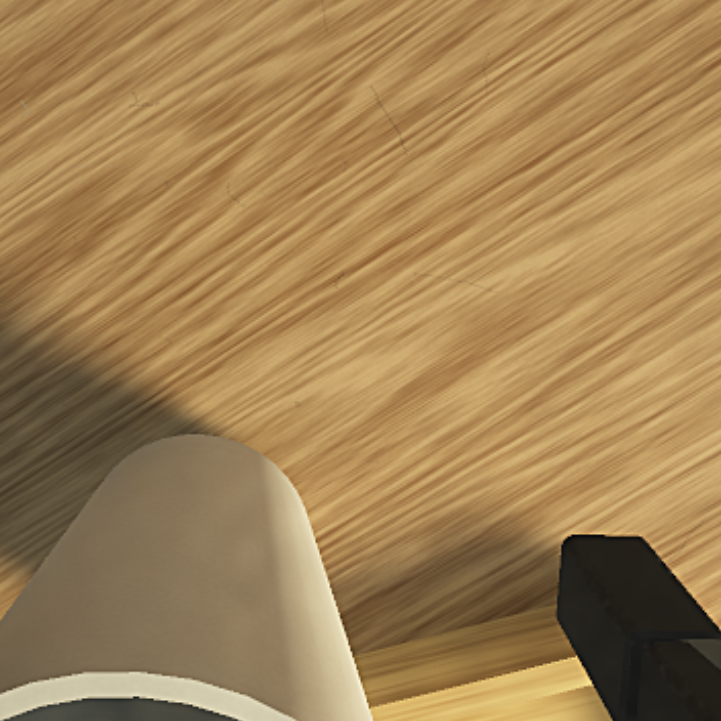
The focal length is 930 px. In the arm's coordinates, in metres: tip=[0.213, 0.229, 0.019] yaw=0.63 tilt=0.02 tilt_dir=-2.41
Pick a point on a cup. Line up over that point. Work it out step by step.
Cup: at (171, 611)
Where the gripper would land: (260, 354)
Offset right in the image ≈ -0.010 m
Offset up in the image ≈ -0.009 m
Image right, in the arm's axes = (cos(yaw), sin(yaw)) = (cos(0.63), sin(0.63)) = (0.808, 0.589)
Image up, in the arm's axes = (-sin(yaw), cos(yaw)) = (-0.589, 0.808)
Move = offset right × image right + offset up × image up = -0.010 × (0.808, 0.589) + (-0.009) × (-0.589, 0.808) = (-0.003, -0.013) m
Target = tip + move = (0.213, 0.229) + (-0.003, -0.013) = (0.210, 0.216) m
Length of the move = √((-0.003)² + (-0.013)²) = 0.013 m
Already lined up (within 0.02 m)? 0.013 < 0.02, so yes
